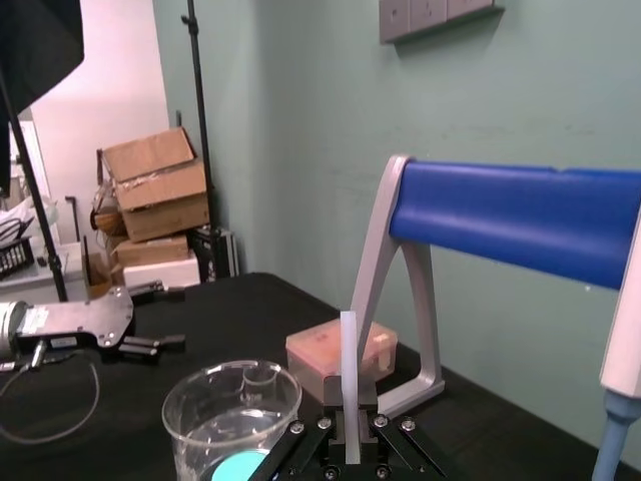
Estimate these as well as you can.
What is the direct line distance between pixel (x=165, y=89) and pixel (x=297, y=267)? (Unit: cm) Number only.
176.1
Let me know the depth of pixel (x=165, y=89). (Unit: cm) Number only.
246.5
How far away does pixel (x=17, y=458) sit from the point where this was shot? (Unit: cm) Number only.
38.6
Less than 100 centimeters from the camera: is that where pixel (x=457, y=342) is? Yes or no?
yes
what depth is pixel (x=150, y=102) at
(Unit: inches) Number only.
97.4
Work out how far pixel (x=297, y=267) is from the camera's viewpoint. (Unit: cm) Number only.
139.0
